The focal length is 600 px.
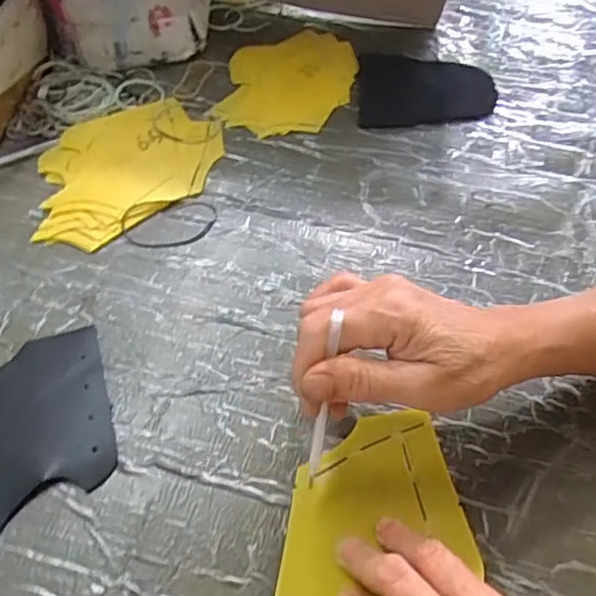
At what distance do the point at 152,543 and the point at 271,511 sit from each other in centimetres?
6.6

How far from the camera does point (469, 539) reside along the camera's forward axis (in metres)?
0.330

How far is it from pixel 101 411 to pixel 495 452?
239 millimetres

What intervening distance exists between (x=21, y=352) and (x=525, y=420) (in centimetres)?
31.9

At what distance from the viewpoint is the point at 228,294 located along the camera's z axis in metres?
0.417

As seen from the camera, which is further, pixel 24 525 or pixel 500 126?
pixel 500 126

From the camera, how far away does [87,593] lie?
1.049ft

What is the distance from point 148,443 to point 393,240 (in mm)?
221

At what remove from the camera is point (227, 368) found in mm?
389

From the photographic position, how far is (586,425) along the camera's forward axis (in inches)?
14.29

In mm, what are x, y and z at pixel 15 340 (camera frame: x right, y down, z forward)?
(-184, 27, 396)

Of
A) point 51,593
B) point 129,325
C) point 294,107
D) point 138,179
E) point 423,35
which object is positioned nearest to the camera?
point 51,593

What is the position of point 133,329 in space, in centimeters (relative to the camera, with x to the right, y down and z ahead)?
(-11.0, 2.1, 40.4)

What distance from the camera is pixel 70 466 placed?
13.90 inches

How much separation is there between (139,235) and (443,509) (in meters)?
0.278

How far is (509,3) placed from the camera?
0.600m

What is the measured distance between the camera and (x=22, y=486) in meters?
0.346

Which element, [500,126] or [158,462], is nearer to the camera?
[158,462]

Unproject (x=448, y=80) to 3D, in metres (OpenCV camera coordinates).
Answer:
(0.140, -0.201, 0.535)

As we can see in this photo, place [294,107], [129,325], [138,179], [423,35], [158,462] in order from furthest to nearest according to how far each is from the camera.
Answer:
[423,35] → [294,107] → [138,179] → [129,325] → [158,462]

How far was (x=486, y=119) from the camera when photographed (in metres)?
0.510

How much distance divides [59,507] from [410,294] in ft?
0.742

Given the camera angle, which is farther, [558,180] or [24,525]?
[558,180]
